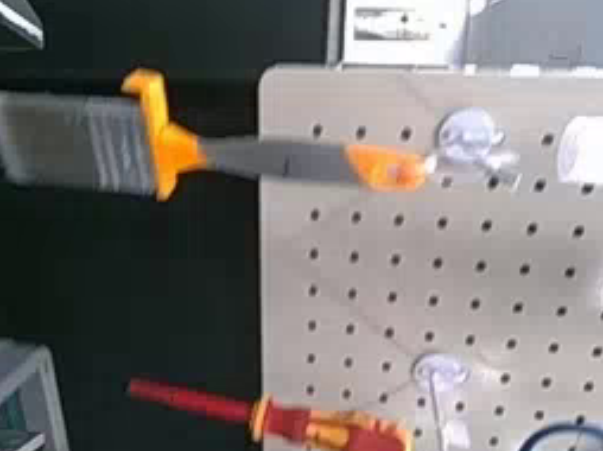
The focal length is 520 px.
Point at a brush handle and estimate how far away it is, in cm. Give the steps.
Pixel: (378, 167)
Edges: (199, 150), (423, 172)
Size in the image = sqrt((423 - 199)**2 + (172 - 150)**2) = 225 px
Physical size ~ 11.7 cm
Distance = focal length * physical size / size in the image = 520 * 11.7 / 225 = 27.0 cm
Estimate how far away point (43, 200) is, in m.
0.415
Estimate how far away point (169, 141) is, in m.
0.270
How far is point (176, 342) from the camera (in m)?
0.440
